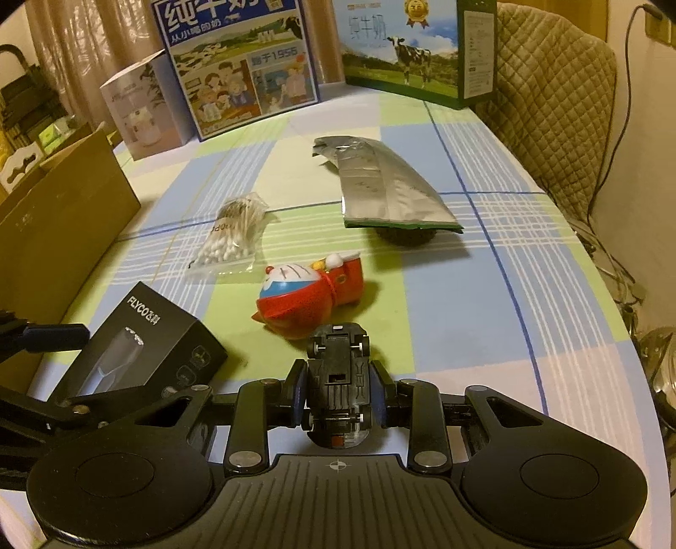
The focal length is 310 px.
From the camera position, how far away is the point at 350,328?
15.3 centimetres

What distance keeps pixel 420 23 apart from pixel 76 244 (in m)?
0.55

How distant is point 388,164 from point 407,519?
23.1 centimetres

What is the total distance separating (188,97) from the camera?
0.40 metres

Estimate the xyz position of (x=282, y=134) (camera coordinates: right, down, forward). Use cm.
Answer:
(-8.2, -22.7, 41.5)

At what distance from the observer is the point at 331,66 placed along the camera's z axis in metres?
0.55

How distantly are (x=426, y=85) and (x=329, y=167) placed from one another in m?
0.25

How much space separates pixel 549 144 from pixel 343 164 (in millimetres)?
642

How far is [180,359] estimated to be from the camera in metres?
0.16

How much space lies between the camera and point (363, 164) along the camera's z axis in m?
0.22

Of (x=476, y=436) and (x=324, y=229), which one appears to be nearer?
(x=476, y=436)

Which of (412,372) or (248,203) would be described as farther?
(248,203)

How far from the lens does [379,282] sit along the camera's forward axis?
219mm

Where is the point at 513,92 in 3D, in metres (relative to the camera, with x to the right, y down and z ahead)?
(0.356, -0.401, 0.475)

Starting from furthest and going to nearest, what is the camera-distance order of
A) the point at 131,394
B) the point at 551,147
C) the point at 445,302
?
the point at 551,147, the point at 445,302, the point at 131,394

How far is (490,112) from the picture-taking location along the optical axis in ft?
1.71

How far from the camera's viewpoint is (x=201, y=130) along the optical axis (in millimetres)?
446

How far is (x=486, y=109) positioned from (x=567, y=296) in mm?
519

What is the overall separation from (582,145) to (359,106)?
567 mm

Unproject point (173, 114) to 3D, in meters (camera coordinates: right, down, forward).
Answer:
(-0.283, -0.300, 0.424)

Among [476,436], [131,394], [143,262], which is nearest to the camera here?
[476,436]

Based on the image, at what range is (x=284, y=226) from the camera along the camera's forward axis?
0.28m

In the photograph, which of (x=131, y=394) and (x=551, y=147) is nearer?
(x=131, y=394)
